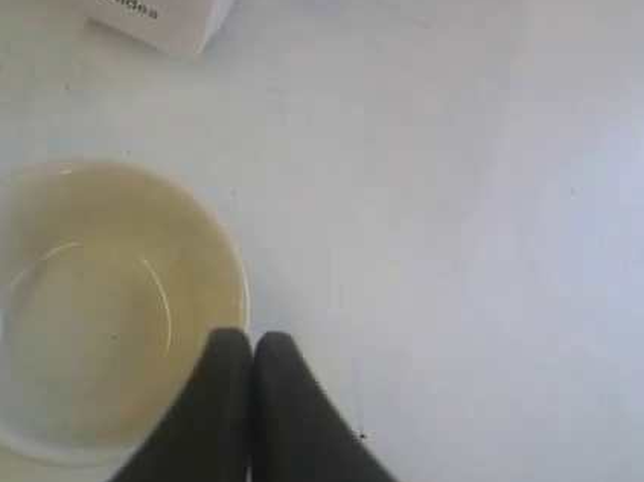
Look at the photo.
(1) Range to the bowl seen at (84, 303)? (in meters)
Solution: about 0.362 m
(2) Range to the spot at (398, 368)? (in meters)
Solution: about 0.398 m
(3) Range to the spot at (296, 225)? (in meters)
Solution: about 0.420 m
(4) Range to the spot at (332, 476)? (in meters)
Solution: about 0.081 m
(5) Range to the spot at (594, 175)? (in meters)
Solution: about 0.497 m
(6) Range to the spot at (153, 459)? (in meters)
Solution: about 0.082 m
